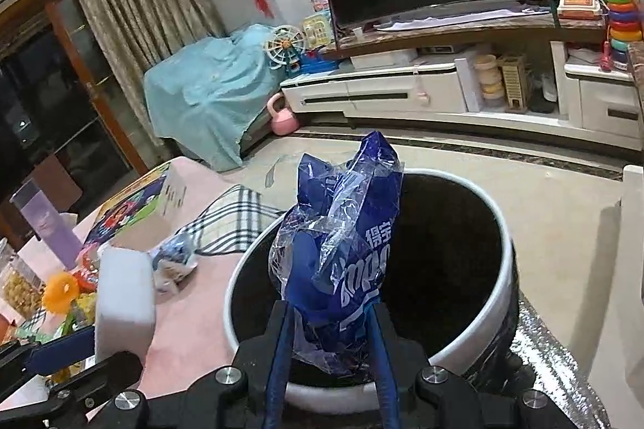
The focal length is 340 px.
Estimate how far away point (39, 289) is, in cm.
48.0
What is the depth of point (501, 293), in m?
0.151
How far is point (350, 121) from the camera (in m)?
1.690
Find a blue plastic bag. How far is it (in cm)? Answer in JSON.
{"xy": [327, 262], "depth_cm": 11.3}
